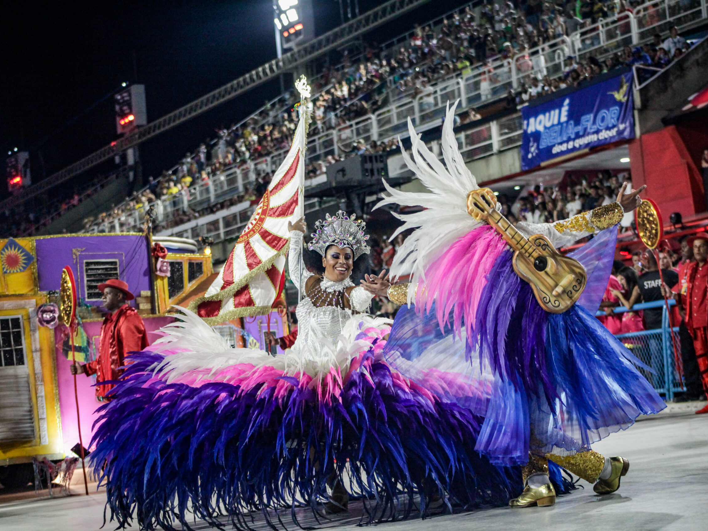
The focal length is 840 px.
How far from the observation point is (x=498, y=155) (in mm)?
16433

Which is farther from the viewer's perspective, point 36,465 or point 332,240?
point 36,465

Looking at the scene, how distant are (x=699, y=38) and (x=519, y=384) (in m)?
11.6

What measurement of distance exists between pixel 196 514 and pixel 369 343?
52.6 inches

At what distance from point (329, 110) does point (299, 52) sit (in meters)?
4.05

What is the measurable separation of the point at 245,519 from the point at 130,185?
1214 inches

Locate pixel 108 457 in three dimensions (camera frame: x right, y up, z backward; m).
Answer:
(-1.35, -1.06, -4.59)

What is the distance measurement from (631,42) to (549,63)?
1768 mm

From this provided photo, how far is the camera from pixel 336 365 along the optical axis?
452cm

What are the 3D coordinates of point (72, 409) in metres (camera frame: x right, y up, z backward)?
(-3.00, -1.54, -8.86)

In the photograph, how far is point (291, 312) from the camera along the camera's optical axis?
16047mm

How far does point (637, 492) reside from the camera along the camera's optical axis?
4.32 metres

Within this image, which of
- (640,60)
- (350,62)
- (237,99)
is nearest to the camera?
(640,60)

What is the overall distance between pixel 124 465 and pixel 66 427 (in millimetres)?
4809

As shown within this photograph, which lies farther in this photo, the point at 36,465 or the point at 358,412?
the point at 36,465

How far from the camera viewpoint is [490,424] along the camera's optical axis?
4.10m

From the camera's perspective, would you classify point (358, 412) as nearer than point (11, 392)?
Yes

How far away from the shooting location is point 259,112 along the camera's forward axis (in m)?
28.8

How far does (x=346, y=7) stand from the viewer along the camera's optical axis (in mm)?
27952

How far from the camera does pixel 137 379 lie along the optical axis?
476 centimetres

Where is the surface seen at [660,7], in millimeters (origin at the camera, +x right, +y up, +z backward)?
(5214, 4383, -14288)

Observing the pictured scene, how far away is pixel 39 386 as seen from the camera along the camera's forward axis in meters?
8.64

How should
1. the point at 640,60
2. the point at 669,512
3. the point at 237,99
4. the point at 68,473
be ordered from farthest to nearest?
the point at 237,99 → the point at 640,60 → the point at 68,473 → the point at 669,512
